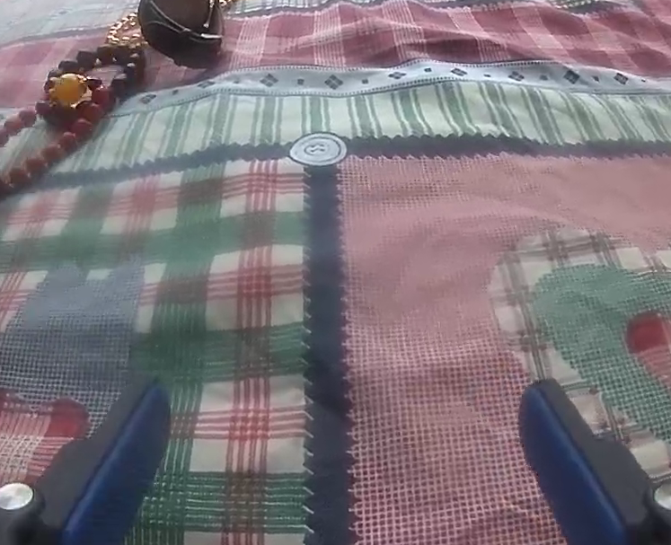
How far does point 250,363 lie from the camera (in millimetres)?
169

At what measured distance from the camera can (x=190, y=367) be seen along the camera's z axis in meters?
0.168

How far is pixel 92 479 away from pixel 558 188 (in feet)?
0.653

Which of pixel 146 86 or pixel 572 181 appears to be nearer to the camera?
pixel 572 181

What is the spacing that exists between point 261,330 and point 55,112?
0.586ft

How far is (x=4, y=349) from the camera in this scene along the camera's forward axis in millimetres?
171

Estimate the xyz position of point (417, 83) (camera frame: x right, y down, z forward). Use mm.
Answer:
(41, -95, 265)

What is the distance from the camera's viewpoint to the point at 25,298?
0.187 metres

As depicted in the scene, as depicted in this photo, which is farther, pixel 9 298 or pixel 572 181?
pixel 572 181

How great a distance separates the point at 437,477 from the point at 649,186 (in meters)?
0.163

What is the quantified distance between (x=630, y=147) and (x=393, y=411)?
0.178 m

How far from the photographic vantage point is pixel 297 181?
0.217m

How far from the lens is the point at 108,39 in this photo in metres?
0.322

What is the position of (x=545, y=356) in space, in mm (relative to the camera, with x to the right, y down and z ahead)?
(66, 27, 164)

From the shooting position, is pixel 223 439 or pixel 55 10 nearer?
pixel 223 439

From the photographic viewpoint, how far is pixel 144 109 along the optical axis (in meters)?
0.266

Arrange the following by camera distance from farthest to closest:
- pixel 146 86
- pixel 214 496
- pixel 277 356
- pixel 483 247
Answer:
pixel 146 86
pixel 483 247
pixel 277 356
pixel 214 496

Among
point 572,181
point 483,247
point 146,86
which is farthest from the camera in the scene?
point 146,86

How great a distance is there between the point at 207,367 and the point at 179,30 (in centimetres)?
19.8

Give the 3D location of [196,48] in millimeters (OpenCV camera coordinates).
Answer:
(-76, -120, 274)

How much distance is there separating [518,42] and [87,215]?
256mm

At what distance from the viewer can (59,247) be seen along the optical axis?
0.204 metres

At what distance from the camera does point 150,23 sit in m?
0.275
